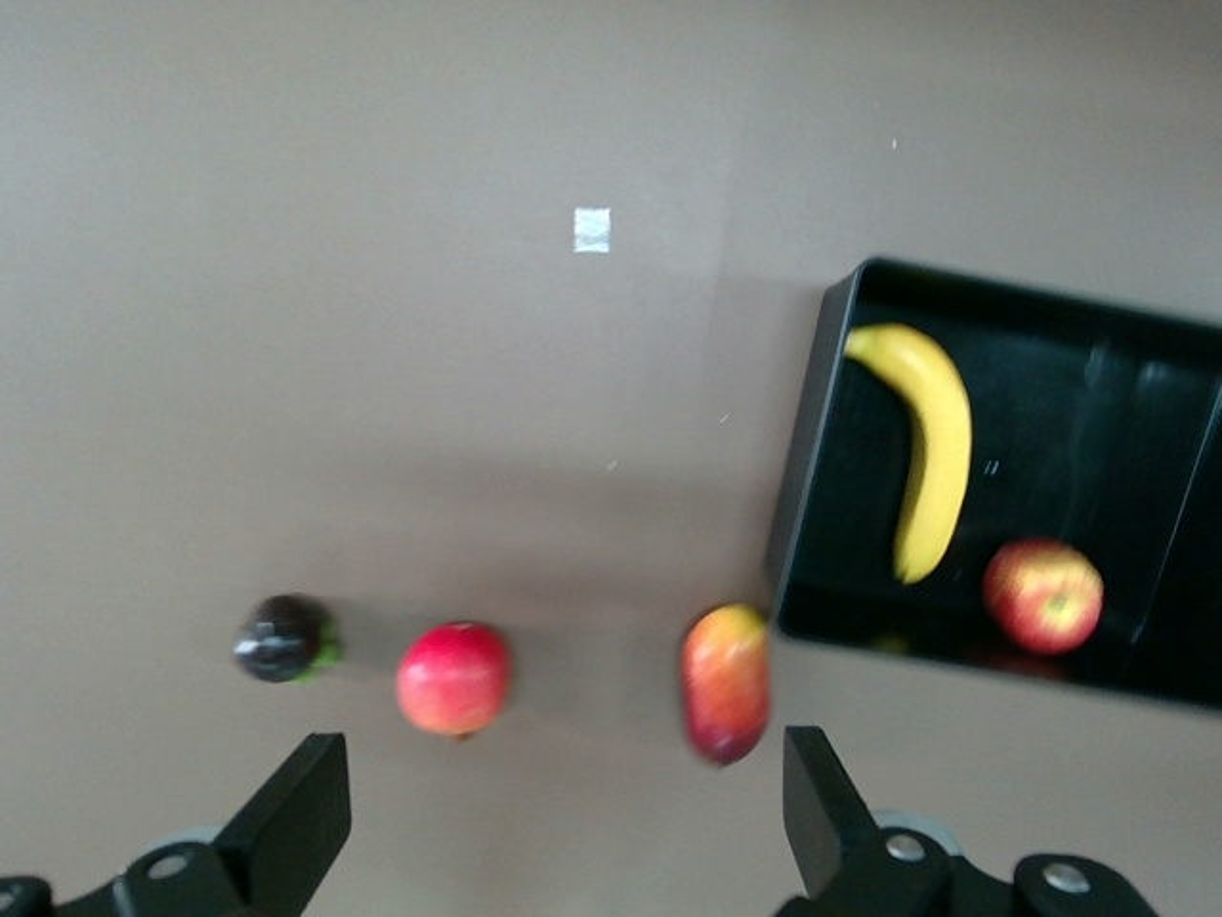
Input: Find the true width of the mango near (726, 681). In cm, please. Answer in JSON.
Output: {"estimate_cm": 6.5}
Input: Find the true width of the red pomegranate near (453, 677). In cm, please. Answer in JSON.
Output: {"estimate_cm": 8.1}
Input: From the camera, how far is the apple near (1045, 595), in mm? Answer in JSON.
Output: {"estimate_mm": 502}
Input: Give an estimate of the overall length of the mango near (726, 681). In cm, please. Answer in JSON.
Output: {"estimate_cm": 11.4}
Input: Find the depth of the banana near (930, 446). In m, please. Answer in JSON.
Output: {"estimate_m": 0.513}
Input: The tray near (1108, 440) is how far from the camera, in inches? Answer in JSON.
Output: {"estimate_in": 21.4}
